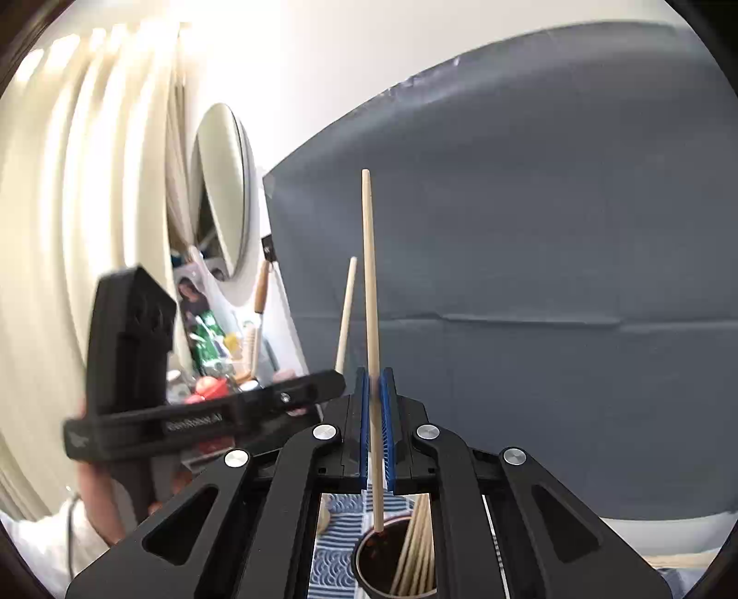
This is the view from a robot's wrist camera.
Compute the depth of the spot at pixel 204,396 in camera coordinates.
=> 606 mm
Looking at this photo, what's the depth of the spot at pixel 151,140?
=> 778 mm
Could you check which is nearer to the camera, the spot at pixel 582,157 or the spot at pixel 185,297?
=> The spot at pixel 582,157
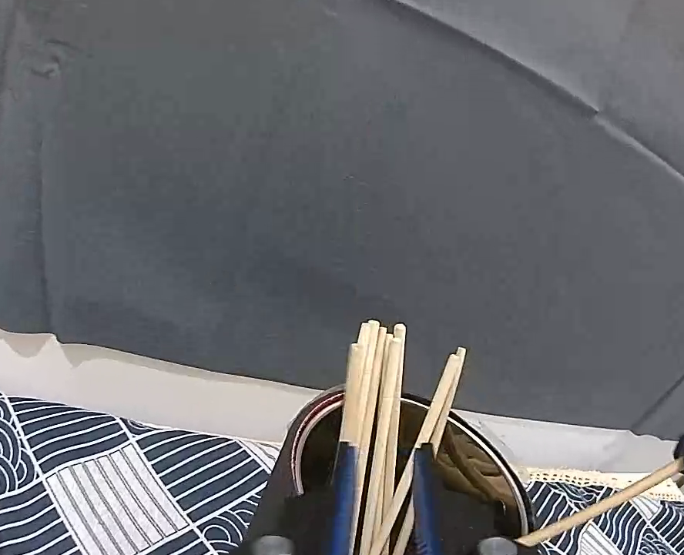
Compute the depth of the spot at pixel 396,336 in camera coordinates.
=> 188 mm
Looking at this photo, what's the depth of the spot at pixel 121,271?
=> 311 mm
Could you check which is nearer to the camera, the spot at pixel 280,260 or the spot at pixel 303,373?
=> The spot at pixel 280,260
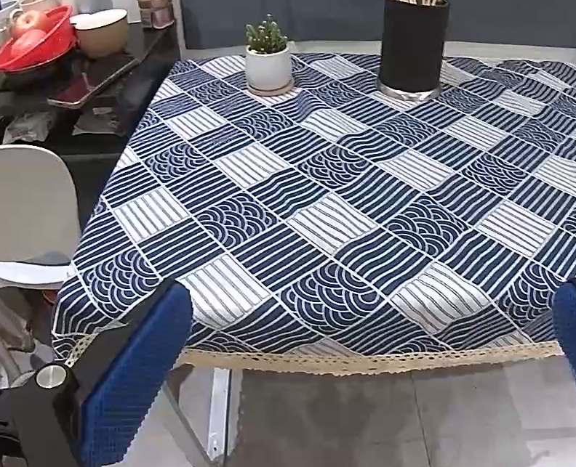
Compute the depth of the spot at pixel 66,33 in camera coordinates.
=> 631 mm
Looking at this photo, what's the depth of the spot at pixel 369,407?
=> 1028 mm
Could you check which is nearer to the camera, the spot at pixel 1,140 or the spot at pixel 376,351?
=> The spot at pixel 376,351
